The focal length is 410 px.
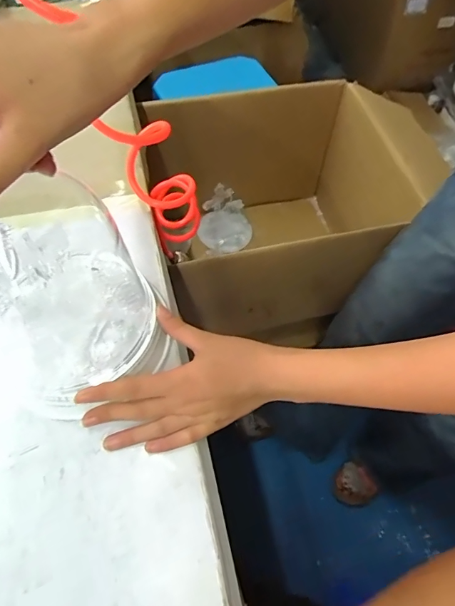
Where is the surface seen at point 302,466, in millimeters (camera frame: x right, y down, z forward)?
(182, 401, 1006)

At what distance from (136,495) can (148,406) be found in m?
0.07

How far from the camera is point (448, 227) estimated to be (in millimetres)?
512

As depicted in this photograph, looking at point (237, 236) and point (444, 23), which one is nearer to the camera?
point (237, 236)

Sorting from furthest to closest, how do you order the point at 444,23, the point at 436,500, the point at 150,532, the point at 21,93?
the point at 444,23, the point at 436,500, the point at 150,532, the point at 21,93

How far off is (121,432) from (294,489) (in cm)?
77.1

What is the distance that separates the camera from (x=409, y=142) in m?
0.82

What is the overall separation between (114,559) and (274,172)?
835mm

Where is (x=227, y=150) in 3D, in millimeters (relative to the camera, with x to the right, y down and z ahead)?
(-1, -311, 839)

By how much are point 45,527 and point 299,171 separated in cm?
87.9

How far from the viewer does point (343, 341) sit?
700 millimetres

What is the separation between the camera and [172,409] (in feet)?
1.07

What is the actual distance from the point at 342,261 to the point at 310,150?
15.38 inches

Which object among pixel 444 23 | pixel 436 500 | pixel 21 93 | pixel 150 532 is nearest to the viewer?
pixel 21 93

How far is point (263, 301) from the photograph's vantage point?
2.189 ft

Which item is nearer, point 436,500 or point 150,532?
point 150,532

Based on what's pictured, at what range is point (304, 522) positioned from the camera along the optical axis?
0.93 metres

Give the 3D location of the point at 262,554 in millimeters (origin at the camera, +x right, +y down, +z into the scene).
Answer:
(76, 542, 886)

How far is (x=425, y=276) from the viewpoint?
55.6cm

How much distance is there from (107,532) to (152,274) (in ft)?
0.76

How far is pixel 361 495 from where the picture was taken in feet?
3.09

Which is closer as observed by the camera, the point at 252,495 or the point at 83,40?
the point at 83,40

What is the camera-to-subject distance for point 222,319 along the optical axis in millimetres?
673
